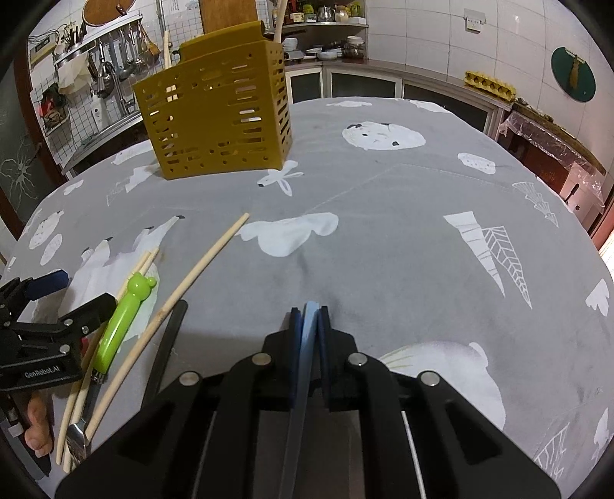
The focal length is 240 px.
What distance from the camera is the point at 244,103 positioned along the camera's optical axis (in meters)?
0.179

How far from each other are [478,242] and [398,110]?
1.025 feet

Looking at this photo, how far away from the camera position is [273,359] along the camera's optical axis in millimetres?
74

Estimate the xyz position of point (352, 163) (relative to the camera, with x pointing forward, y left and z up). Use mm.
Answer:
(224, -45, 89)

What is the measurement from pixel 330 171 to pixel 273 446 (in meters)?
0.220

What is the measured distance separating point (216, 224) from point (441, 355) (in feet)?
0.596

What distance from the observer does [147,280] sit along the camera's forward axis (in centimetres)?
13.9

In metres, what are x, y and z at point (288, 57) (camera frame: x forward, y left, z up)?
(1.036, 0.114, 1.139)

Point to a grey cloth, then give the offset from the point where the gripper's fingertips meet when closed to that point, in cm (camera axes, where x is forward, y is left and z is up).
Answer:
(384, 230), offset (3.4, -5.4, 5.2)

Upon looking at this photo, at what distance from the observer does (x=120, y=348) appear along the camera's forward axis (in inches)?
4.42

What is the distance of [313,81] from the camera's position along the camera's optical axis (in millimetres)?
1198

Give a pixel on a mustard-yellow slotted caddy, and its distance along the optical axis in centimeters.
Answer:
[215, 115], 18.7 centimeters

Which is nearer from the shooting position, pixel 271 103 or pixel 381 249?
pixel 381 249

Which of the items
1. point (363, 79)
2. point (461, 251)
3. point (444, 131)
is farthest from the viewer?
point (363, 79)

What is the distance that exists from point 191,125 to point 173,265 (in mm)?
145

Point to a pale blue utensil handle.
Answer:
[305,346]

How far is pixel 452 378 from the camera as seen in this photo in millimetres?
94

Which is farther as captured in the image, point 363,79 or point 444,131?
point 363,79

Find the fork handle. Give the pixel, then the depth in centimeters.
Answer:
(123, 319), 11.8 centimeters

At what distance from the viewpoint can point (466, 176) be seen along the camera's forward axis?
8.15 inches

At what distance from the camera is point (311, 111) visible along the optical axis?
0.335m
